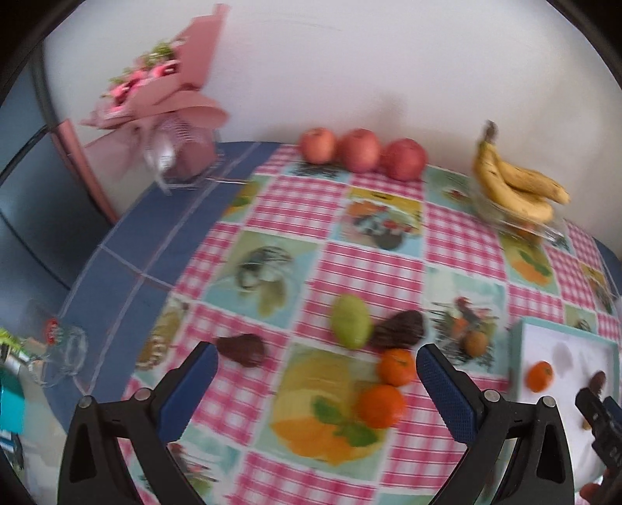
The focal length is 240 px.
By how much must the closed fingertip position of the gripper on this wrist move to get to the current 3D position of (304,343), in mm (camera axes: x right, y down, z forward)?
(-10, 34, 99)

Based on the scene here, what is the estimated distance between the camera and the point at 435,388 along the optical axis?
8.5cm

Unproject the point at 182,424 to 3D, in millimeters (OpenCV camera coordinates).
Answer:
(-50, 56, 66)

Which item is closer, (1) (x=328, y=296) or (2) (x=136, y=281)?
(1) (x=328, y=296)

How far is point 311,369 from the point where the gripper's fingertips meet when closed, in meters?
0.101

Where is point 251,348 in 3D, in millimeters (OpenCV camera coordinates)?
(-58, 68, 205)

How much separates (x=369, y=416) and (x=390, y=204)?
0.907 feet

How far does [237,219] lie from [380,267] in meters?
0.213

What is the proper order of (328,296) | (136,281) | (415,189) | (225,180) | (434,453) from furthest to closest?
(225,180)
(415,189)
(136,281)
(328,296)
(434,453)

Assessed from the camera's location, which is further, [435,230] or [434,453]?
[435,230]

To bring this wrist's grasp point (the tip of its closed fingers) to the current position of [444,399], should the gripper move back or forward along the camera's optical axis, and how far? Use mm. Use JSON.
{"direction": "back", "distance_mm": 55}

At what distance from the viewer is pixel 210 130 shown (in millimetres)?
374

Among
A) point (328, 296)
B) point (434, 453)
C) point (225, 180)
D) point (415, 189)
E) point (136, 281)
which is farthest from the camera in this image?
point (225, 180)

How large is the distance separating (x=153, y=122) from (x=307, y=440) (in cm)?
41.1

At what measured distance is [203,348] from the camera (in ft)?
0.312

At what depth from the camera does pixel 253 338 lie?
8.38 inches

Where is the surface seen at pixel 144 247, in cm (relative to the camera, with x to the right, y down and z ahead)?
(-28.8, -4.4, 32.6)

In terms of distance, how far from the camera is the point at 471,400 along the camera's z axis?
61mm

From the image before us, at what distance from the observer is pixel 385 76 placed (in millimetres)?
297

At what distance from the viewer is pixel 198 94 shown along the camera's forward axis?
0.846 ft

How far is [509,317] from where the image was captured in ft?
0.713

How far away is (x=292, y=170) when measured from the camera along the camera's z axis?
1.284ft

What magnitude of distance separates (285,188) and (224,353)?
26.3cm

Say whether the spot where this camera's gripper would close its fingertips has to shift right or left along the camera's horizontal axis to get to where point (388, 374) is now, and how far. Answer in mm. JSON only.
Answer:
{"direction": "right", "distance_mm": 63}

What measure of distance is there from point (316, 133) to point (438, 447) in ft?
1.555

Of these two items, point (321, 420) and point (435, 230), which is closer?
point (321, 420)

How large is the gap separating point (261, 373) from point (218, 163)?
430mm
